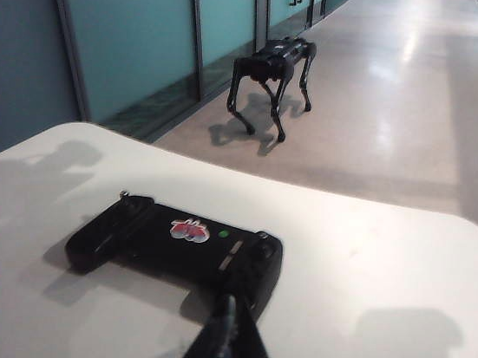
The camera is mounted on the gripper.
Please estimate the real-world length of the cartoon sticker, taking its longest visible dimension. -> 4.2 centimeters
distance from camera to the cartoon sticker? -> 45.2 centimeters
